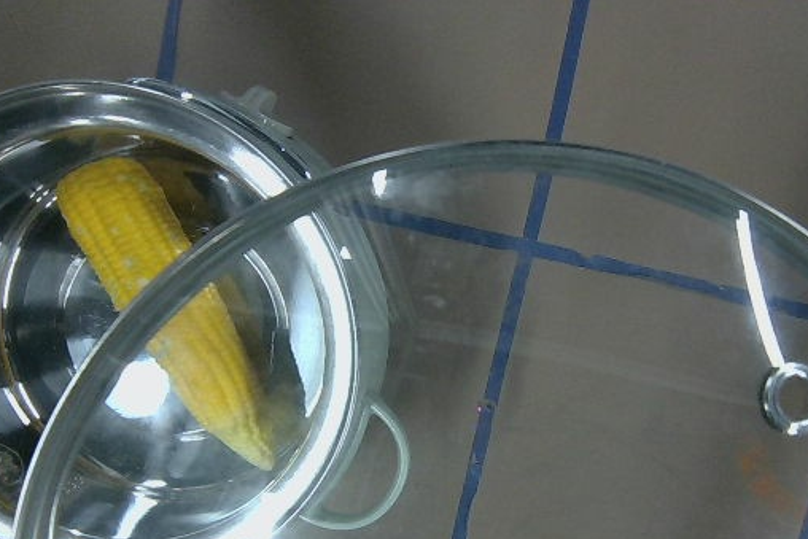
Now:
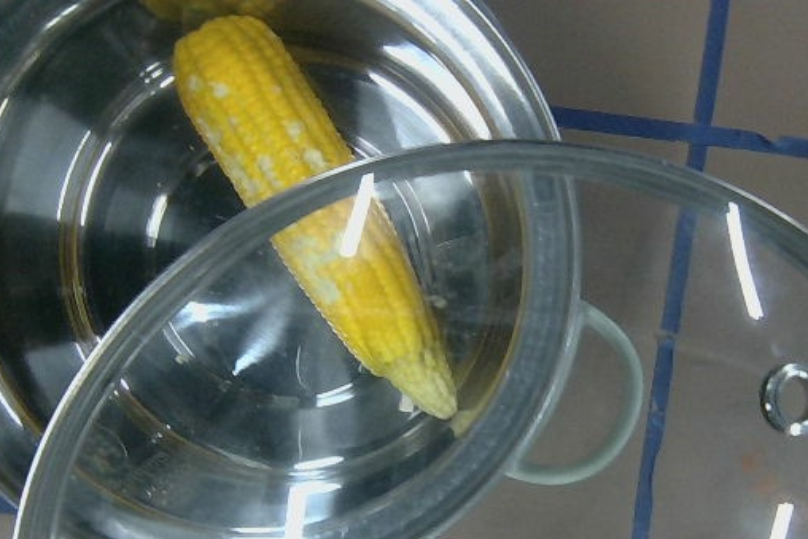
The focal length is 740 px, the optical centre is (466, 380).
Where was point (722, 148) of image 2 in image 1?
[545, 260]
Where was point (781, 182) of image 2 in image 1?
[591, 291]
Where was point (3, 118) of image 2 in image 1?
out of view
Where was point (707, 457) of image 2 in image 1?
[513, 503]
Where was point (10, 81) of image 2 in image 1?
out of view
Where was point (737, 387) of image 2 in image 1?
[542, 450]
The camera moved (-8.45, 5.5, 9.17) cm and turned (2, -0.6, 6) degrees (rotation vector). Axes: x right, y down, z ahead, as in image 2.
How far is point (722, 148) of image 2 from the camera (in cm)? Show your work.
Match in image 1: (545, 260)
Lens distortion: small
Corrected for the turn = (545, 260) rotated by (-2, 0.6, -6) degrees = (541, 278)
Parallax in x = 541 − 722 = -181 px
Pixels from centre = 541 − 466 = 75 px
Depth = (focal length × move right − pixels from centre × move ahead) / parallax = (740 × (-8.45) − 75 × 9.17) / (-181) = (-6253 − 687.75) / (-181) = -6940.75 / (-181) = 38.3 cm
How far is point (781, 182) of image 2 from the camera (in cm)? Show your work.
Match in image 1: (591, 291)
Lens distortion: small
Corrected for the turn = (591, 291) rotated by (-2, 0.6, -6) degrees = (590, 304)
Parallax in x = 590 − 781 = -191 px
Pixels from centre = 590 − 466 = 124 px
Depth = (focal length × move right − pixels from centre × move ahead) / parallax = (740 × (-8.45) − 124 × 9.17) / (-191) = (-6253 − 1137.08) / (-191) = -7390.08 / (-191) = 38.7 cm
